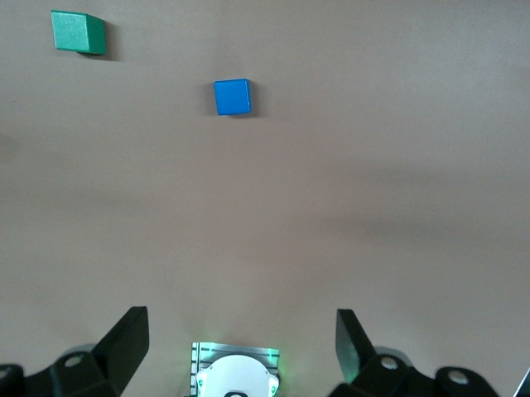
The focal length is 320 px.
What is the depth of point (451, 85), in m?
0.518
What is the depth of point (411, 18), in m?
0.485
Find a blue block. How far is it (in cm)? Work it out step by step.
Position in the image: (233, 93)
Opposite edges: (231, 79), (234, 114)
Size in pixels = sqrt((234 - 231)**2 + (114 - 79)**2) = 35 px
Physical size ~ 5.0 cm
Distance from the camera = focal length * physical size / size in pixels = 320 * 5.0 / 35 = 45.7 cm
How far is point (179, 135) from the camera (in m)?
0.547
